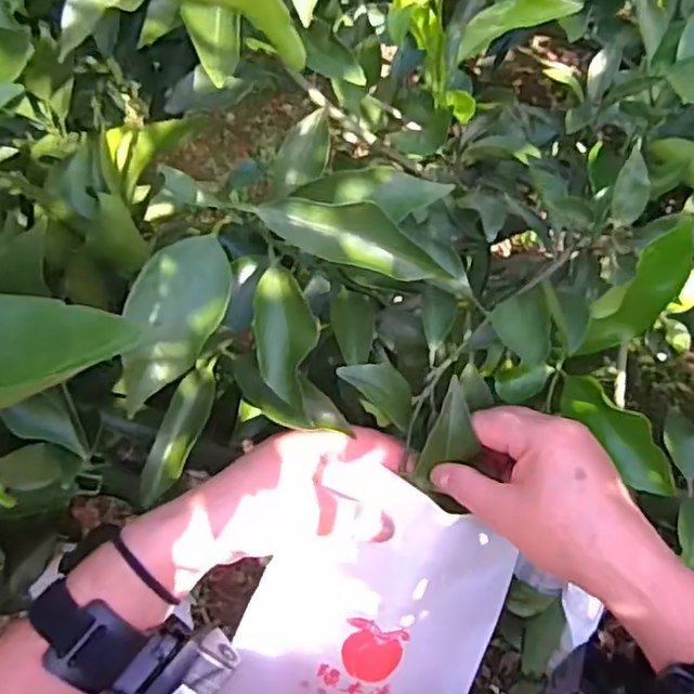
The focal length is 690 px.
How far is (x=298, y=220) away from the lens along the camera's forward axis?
14.51 inches

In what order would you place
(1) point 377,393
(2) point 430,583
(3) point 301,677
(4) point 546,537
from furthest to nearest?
(3) point 301,677 → (2) point 430,583 → (1) point 377,393 → (4) point 546,537

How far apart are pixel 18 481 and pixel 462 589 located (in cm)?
26.4

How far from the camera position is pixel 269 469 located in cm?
36.6

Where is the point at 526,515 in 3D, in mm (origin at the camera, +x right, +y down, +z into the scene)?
(91, 85, 336)

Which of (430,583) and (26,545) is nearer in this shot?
(430,583)

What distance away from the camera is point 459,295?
408 mm

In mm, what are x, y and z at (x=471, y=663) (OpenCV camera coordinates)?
(85, 213, 453)

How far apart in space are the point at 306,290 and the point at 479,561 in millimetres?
209

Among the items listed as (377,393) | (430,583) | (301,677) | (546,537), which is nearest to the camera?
(546,537)

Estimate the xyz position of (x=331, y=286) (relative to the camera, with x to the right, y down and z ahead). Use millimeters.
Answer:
(-8, -41, 475)

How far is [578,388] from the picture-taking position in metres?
0.413

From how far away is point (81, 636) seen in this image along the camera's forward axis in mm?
329

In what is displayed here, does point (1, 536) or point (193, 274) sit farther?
point (1, 536)

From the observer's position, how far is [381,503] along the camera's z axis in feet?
1.291

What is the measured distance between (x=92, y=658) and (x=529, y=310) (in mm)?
279

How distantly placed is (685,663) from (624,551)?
0.178 ft

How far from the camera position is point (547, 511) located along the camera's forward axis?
329 mm

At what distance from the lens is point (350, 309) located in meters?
0.438

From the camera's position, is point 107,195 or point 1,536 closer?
point 107,195

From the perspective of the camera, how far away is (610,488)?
330 millimetres

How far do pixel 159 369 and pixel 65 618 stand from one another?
126 millimetres

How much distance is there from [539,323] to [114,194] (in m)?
0.245
